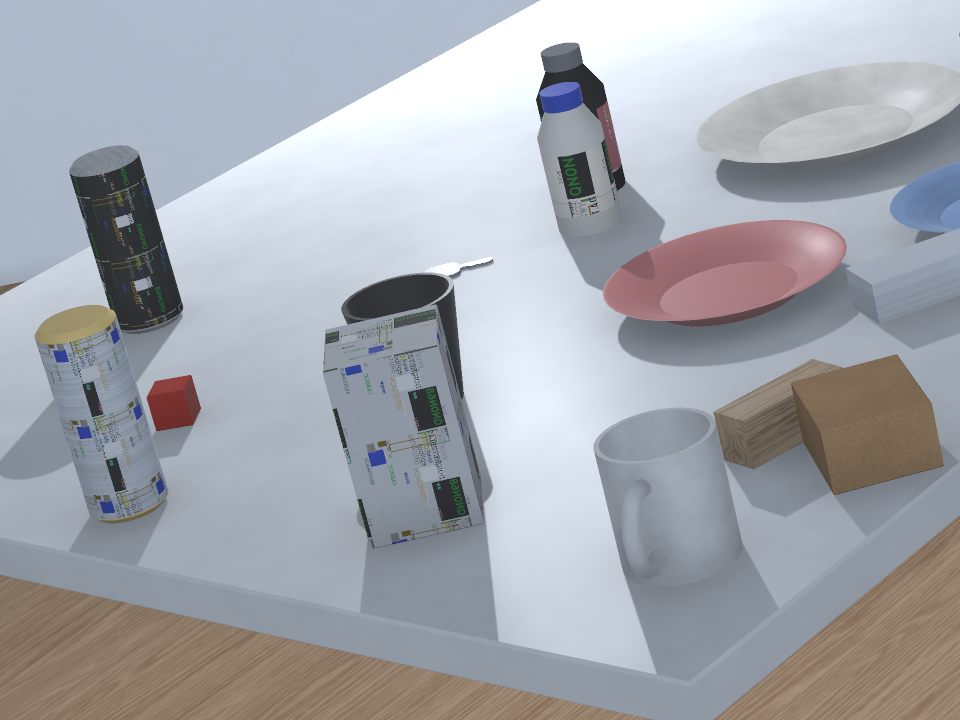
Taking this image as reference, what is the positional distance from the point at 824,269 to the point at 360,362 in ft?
1.289

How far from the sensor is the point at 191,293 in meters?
2.336

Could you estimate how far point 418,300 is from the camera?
6.663 feet

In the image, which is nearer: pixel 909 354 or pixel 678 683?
pixel 678 683

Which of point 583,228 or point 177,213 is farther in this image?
point 177,213

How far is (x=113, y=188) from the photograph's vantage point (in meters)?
2.232

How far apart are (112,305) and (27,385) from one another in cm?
9.3

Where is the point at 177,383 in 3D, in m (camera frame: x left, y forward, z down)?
(0.207, 2.088, 0.016)

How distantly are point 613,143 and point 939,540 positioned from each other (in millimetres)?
1531

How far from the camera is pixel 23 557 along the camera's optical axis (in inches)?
77.56

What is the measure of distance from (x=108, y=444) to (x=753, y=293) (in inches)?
17.67

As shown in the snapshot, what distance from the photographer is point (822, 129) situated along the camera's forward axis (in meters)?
2.334

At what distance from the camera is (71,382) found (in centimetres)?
191.8

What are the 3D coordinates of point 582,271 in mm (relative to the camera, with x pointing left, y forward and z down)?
(-73, 2183, -63)

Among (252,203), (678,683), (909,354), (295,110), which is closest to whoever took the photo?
(678,683)

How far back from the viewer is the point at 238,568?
1.851 m

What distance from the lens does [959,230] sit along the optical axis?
6.593 feet
